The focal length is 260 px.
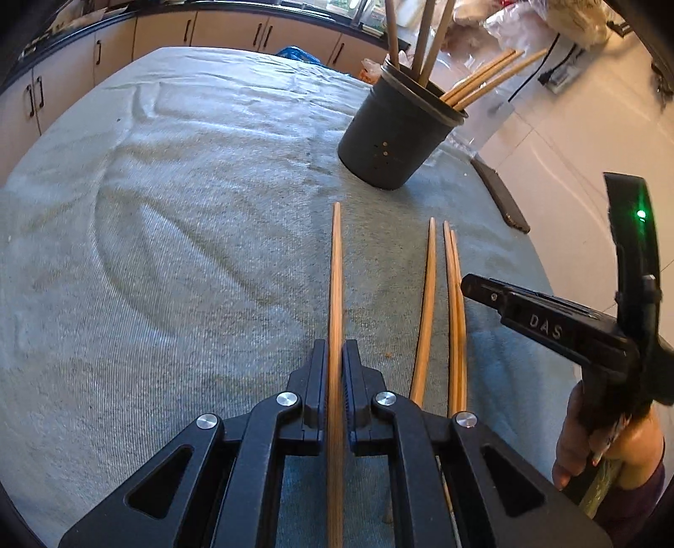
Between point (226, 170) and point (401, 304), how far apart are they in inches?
6.03

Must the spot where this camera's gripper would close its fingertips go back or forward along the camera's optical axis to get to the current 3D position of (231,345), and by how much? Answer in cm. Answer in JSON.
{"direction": "back", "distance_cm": 1.8}

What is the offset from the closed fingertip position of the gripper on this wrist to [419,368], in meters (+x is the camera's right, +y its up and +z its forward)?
(0.051, -0.018, 0.012)

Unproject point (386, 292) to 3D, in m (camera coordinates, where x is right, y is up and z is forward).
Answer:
(0.034, -0.008, 0.166)

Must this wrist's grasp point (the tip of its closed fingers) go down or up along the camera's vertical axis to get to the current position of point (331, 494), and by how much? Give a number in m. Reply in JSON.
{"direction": "down", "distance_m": 0.063}

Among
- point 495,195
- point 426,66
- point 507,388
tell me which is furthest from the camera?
point 495,195

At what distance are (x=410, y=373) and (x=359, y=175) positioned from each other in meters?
0.166

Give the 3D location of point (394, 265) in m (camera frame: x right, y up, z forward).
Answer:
(0.042, 0.010, 0.180)

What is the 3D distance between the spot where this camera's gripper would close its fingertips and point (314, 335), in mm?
12

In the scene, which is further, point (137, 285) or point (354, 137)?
point (354, 137)

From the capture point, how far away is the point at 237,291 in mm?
126

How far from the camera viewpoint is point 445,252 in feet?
0.710

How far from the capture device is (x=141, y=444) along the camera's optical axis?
7.1 cm

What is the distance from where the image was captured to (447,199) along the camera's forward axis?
0.272m

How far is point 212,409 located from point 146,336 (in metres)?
0.046

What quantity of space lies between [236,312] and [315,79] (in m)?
0.392

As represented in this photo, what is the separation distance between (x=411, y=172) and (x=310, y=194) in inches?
3.99

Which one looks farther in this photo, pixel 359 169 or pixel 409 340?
pixel 359 169

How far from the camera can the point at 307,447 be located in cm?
6.3

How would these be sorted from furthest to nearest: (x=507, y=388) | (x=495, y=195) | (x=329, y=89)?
(x=495, y=195)
(x=329, y=89)
(x=507, y=388)

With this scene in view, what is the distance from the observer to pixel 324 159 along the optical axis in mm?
211

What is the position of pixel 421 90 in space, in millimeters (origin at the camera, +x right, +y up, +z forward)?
(60, 133, 138)

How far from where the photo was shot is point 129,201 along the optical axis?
0.389 feet

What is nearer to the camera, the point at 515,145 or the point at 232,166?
the point at 232,166

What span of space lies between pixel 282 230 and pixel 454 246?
0.522 ft

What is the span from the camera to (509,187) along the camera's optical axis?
20.30 inches

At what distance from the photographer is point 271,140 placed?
0.197 metres
